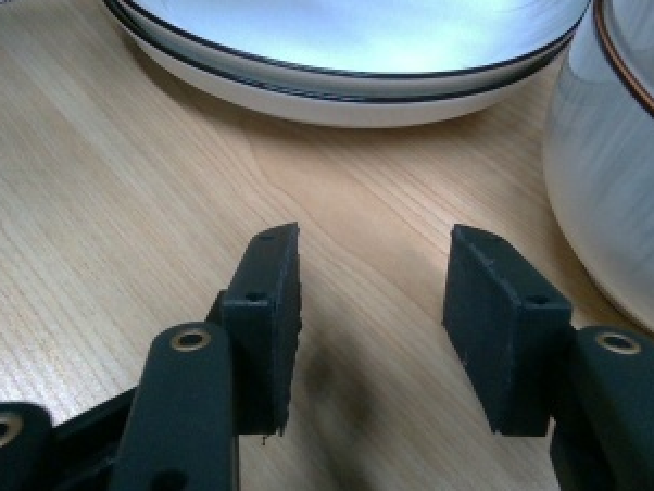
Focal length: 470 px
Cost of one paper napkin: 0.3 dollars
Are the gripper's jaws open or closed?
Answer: The gripper's jaws are open.
How far into the scene is the white plate seen at (357, 42), counting from the camera? Measure in meters. Tell me briefly.
Answer: 0.183 metres.
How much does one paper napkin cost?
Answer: One paper napkin costs 0.3 dollars.
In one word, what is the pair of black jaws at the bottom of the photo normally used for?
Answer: Gripping
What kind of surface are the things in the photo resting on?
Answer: They are resting on a light surface with a wood grain.
